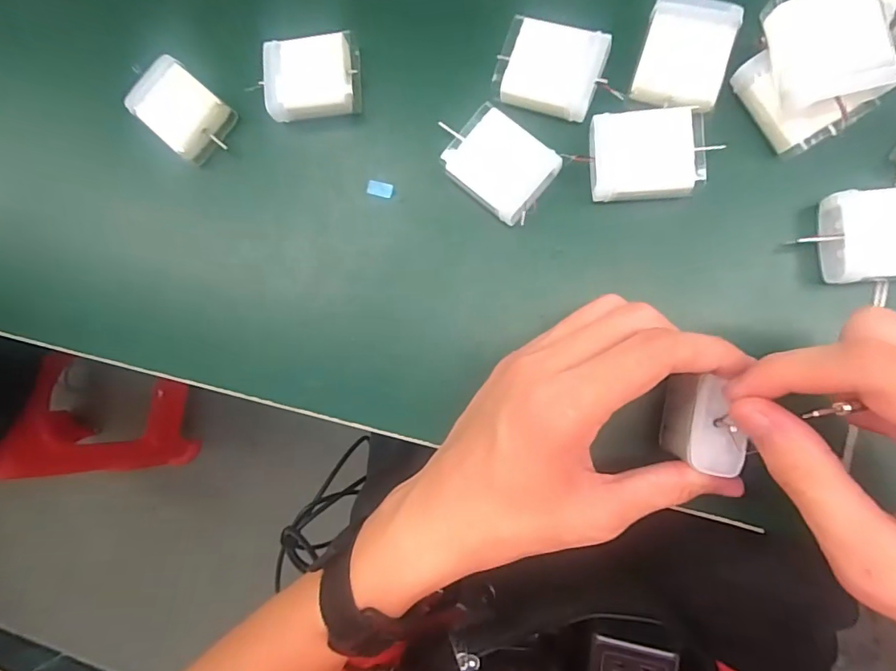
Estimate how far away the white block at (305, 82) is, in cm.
27.2
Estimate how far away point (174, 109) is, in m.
0.269
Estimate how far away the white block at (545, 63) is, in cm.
25.0
